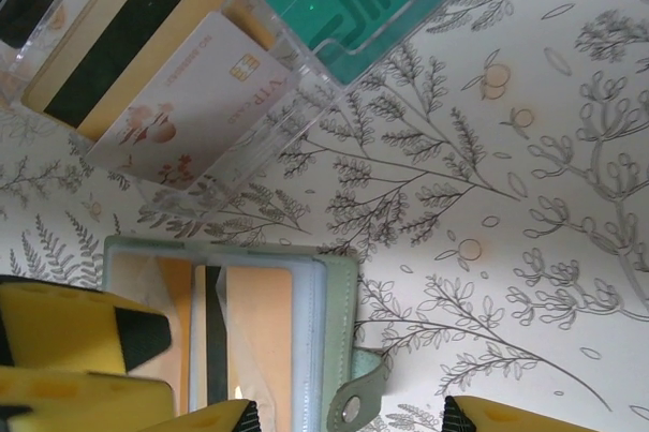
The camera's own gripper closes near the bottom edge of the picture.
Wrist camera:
the pale flowered card at (204, 113) gripper-relative location = Left by 6.3 centimetres, up by 5.1 centimetres and forward by 12.5 centimetres
the holder at (339, 311) lateral displacement from the jaws = Left by 0.4 centimetres
TCP to the holder at (339, 311) along tool axis = 9.4 centimetres
side shift to align with the tan card at (261, 343) = Left by 4.1 centimetres
distance from fingertips to the snap strap at (349, 405) = 7.1 centimetres
forward distance from fingertips along the approach axis to the tan card at (261, 343) = 9.5 centimetres
